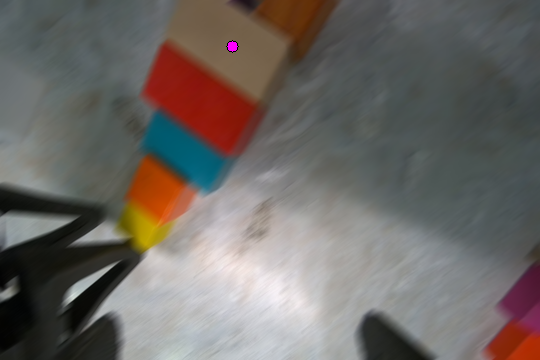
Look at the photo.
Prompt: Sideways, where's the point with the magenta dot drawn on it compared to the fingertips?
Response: Left by 3 millimeters

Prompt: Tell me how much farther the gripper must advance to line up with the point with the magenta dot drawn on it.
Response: 77 millimeters

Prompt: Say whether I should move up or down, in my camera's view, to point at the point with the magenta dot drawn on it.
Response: Up

